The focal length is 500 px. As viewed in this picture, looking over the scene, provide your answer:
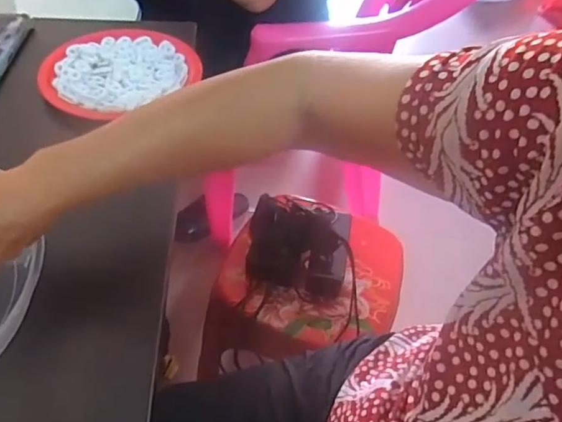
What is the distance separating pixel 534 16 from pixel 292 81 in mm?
2477

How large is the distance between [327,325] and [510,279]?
485 mm

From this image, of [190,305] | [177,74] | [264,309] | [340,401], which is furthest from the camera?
[190,305]

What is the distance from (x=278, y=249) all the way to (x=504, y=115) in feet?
1.723

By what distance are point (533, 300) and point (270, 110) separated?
196mm

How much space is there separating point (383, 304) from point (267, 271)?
0.178m

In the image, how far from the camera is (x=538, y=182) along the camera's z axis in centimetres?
23.0

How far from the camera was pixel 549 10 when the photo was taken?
2.383 meters

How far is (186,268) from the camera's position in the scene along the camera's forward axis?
1194 millimetres

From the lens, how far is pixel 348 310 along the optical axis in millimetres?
735

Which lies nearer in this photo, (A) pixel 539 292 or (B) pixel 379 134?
(A) pixel 539 292

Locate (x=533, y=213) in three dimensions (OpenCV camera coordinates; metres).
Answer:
(0.117, 0.001, 0.237)

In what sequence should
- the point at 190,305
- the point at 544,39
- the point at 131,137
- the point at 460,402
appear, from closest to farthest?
1. the point at 544,39
2. the point at 460,402
3. the point at 131,137
4. the point at 190,305

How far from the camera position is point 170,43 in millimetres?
572

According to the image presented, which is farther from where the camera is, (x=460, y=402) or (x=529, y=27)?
(x=529, y=27)

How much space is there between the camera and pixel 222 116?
0.340 meters

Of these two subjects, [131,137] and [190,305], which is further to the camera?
[190,305]

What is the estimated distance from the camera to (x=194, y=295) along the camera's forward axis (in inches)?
45.76

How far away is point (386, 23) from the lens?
0.895 meters

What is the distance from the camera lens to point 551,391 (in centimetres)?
23.9

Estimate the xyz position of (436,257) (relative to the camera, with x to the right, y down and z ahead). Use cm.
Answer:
(24.0, 7.2, 78.4)

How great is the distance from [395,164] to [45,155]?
237 millimetres

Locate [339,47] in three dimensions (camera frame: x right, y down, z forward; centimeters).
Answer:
(10.8, -30.5, 93.8)
